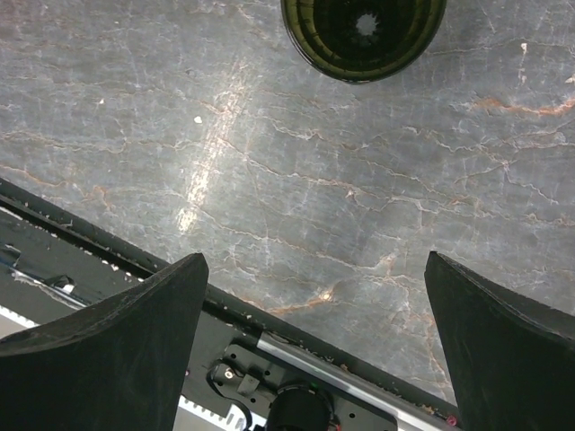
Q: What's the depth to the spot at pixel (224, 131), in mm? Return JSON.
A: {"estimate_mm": 369}
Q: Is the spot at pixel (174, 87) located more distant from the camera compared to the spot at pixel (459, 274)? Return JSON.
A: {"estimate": true}
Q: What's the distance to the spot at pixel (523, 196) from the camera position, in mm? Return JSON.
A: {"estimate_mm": 324}
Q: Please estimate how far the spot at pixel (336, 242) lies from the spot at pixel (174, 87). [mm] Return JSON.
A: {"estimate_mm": 210}
